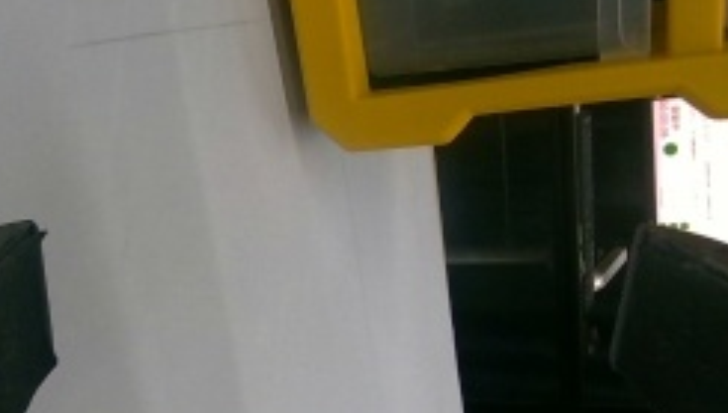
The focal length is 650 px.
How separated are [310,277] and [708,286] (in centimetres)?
15.6

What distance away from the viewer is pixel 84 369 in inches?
4.72

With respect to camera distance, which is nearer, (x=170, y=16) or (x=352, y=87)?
(x=170, y=16)

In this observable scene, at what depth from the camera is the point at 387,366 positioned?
12.21 inches

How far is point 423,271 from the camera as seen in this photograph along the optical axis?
1.256ft

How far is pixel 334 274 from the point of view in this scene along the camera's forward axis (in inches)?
9.72

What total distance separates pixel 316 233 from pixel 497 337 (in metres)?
1.554

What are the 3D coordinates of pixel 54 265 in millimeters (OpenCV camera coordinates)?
(-57, 11, 112)

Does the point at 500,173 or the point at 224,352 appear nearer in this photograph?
the point at 224,352

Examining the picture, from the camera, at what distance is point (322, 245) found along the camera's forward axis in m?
0.237

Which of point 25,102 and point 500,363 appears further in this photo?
point 500,363

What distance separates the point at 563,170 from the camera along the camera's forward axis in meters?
1.450

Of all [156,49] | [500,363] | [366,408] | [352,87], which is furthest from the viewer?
[500,363]

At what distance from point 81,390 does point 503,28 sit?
0.147 meters

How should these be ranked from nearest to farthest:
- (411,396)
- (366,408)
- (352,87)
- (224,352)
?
(224,352) → (352,87) → (366,408) → (411,396)

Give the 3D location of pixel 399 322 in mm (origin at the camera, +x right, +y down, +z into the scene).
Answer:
(17, 59, 331)

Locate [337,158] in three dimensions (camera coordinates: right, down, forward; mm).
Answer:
(-11, -18, 255)

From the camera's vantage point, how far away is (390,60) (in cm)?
20.7

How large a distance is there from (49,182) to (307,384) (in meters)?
0.133

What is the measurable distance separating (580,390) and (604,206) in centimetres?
61.2

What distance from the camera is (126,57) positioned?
0.445 feet

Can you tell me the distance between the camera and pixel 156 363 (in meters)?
0.142
